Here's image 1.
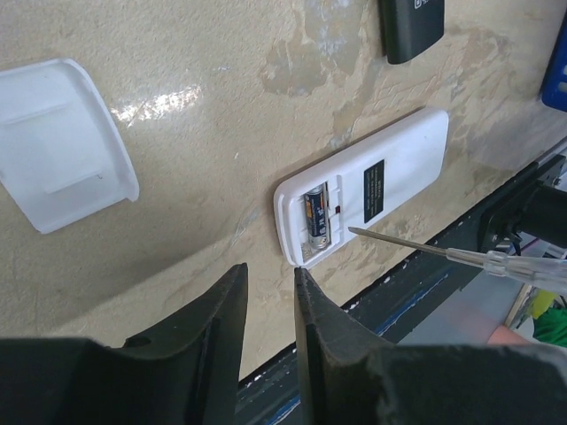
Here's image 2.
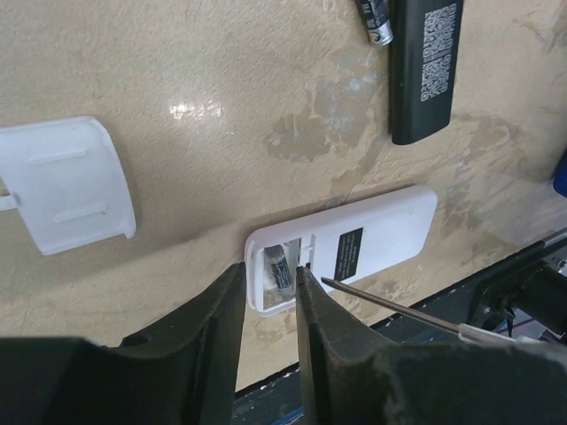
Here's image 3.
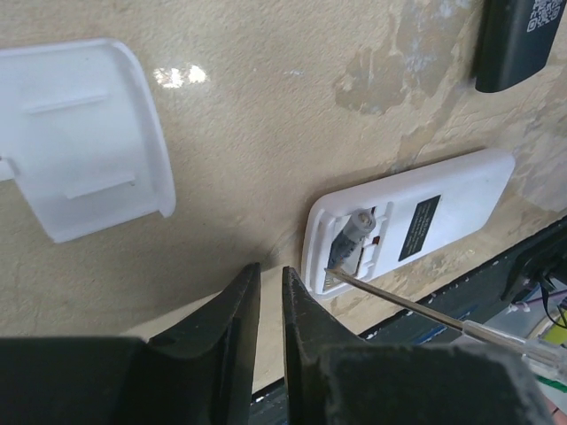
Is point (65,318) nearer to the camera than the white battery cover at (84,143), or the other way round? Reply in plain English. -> The white battery cover at (84,143), by the look of it.
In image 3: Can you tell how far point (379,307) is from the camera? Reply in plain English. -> Estimated at 0.244 m.
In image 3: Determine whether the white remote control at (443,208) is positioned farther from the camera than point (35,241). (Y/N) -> Y
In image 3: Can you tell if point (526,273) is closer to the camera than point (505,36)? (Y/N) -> N
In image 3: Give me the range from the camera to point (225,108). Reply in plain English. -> 0.103 m.
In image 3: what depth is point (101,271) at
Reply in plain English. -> It's about 0.111 m away.
